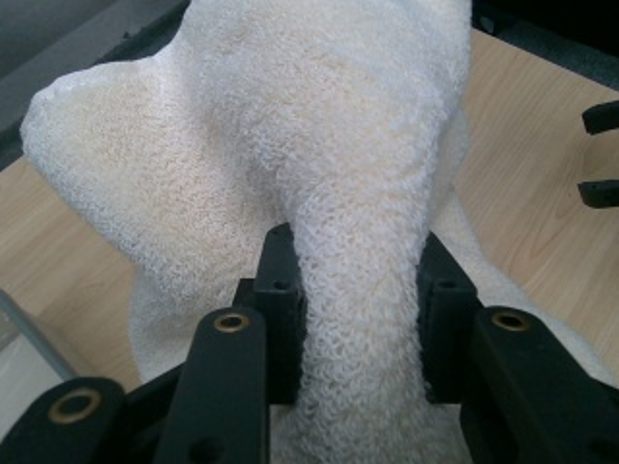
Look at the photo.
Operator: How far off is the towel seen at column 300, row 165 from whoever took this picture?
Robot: Somewhere near 8.8 centimetres.
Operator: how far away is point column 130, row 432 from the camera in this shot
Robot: 6.2 centimetres, roughly.
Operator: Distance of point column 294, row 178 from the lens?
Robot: Looks like 8.9 centimetres.
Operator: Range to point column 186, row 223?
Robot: About 10.8 centimetres.
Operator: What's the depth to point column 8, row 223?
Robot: The depth is 40.3 centimetres.
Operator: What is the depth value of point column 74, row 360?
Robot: 29.1 centimetres, roughly.
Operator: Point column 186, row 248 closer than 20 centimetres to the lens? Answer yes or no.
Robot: yes
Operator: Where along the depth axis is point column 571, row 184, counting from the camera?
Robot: Its depth is about 39.3 centimetres.
